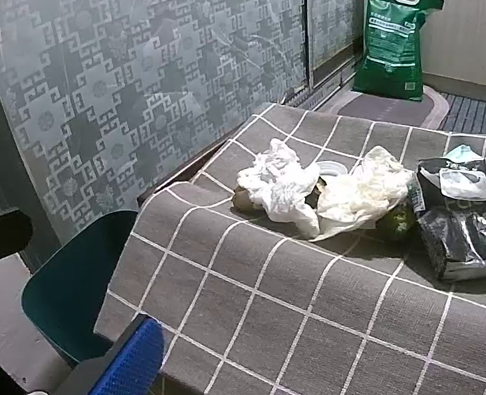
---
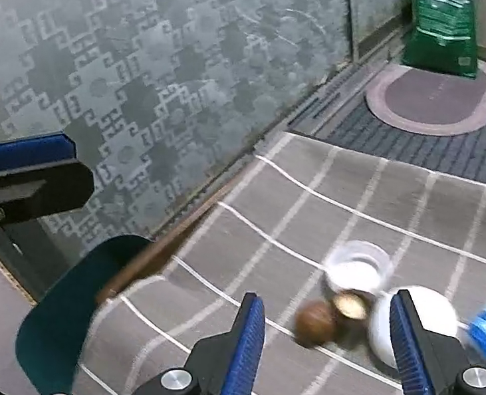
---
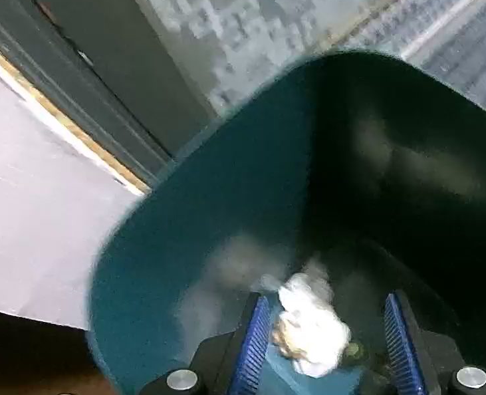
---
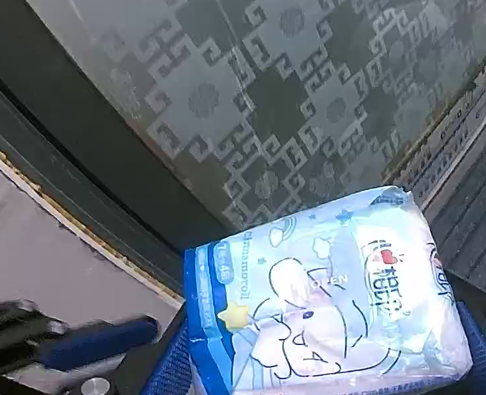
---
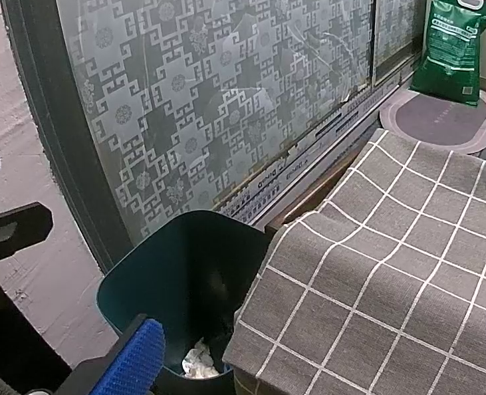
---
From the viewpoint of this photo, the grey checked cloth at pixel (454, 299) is 8.6 inches away.
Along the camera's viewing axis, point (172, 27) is 22.7 inches out.
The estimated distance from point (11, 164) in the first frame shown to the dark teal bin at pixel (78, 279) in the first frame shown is 7.6 inches.
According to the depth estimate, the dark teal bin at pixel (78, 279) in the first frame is 22.1 inches from the camera.
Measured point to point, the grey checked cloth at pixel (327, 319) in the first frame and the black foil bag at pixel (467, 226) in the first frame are 3.6 inches apart.
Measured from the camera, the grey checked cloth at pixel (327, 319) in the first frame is 7.7 inches away.
